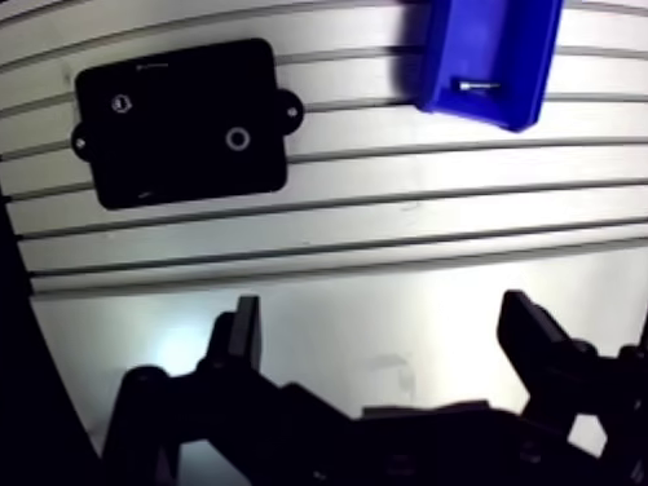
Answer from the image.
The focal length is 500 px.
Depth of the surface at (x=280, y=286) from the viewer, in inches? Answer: Around 21.0 in.
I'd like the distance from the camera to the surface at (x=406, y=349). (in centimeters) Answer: Around 57.1 cm.
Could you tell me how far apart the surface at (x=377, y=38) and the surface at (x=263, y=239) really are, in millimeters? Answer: Around 238 mm.
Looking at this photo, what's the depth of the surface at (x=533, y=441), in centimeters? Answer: Around 8.3 cm.
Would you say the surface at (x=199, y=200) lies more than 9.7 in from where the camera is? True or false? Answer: True.
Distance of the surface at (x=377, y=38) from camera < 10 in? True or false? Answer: False.
